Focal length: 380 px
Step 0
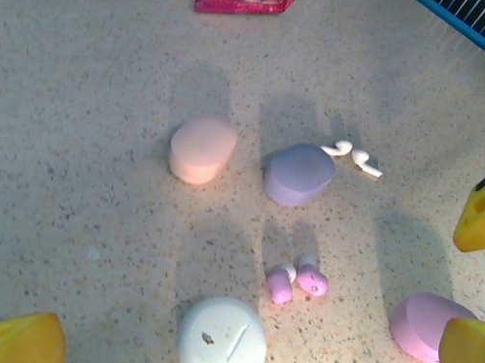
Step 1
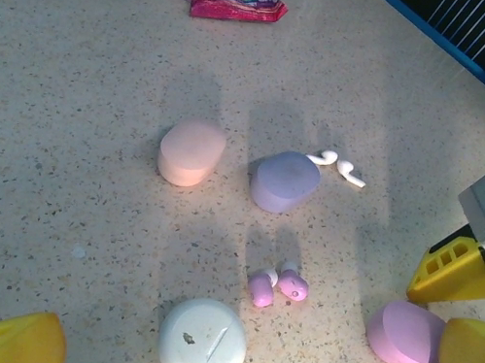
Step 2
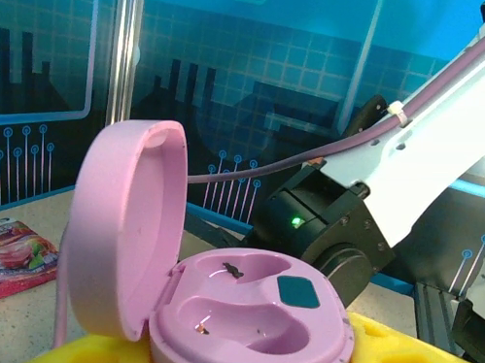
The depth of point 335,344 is 6 centimetres.
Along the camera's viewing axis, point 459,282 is 70 centimetres out.
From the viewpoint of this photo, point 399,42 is 67 centimetres away.
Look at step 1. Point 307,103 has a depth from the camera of 41 centimetres.
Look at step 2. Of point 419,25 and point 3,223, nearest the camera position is point 3,223.
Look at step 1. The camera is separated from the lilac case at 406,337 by 23 centimetres.
